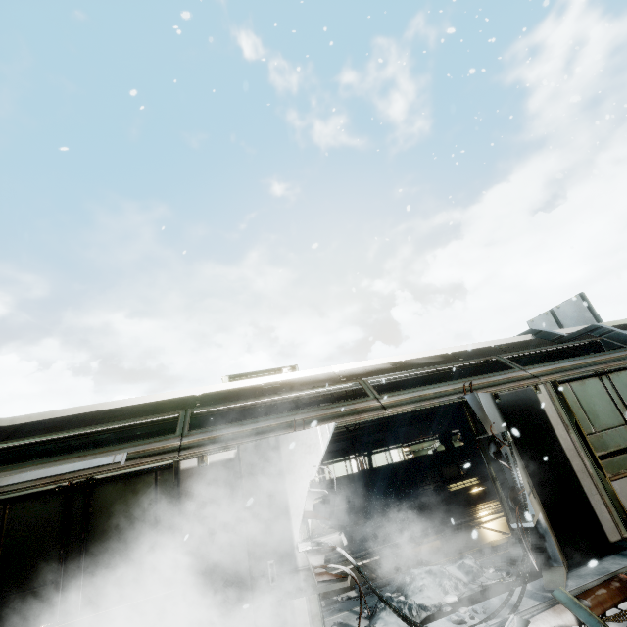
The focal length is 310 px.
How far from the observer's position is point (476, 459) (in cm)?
1377

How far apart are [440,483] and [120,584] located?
12.6 metres

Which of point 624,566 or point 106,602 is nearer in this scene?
point 106,602

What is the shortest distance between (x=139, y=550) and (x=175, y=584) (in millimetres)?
632

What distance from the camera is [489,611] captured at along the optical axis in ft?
13.8

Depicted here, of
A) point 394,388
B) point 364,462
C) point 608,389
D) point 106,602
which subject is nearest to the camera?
point 106,602

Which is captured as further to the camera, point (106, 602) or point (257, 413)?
point (257, 413)

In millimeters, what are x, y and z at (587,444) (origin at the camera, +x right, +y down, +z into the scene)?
(5152, 2461, 5898)

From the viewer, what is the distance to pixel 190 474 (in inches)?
186

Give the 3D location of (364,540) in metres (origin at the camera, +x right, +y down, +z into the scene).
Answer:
(1.62, 7.14, 9.87)

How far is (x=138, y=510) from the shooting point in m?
4.22

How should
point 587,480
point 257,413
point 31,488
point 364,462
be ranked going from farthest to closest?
point 364,462
point 257,413
point 587,480
point 31,488

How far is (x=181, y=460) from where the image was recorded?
15.7 feet

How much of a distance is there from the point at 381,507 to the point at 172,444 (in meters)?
10.2

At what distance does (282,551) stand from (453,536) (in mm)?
7073

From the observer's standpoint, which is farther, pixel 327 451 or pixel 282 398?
pixel 327 451

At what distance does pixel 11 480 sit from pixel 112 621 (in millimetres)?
2439

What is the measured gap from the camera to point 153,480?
4402 millimetres

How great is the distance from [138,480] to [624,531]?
26.2ft

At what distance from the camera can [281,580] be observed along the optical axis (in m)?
3.95

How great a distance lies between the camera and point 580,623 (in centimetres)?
375

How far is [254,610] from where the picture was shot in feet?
12.7

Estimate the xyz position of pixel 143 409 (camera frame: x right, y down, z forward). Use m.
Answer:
(-3.86, 2.19, 7.12)
